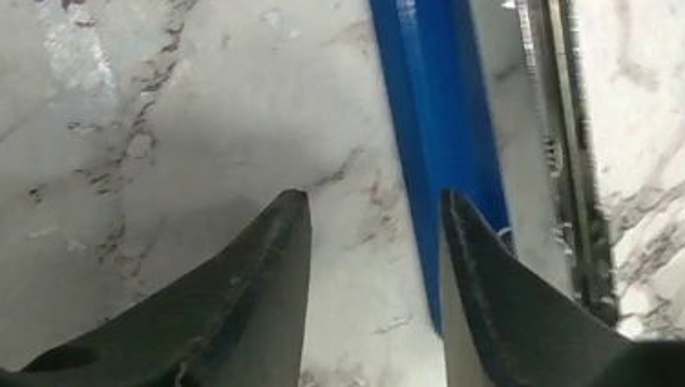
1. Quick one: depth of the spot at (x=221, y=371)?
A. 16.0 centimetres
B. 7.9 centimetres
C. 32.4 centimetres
B
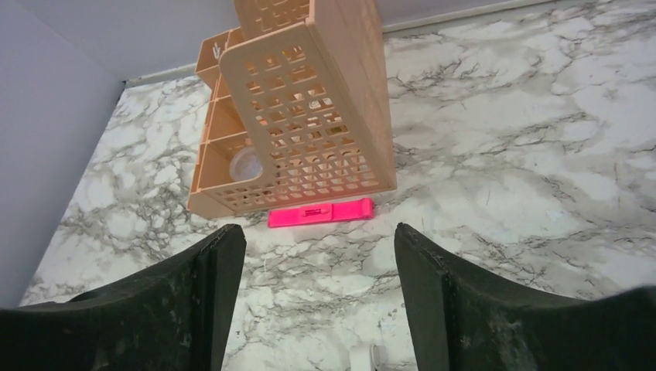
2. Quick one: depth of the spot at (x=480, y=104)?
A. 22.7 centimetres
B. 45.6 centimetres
B
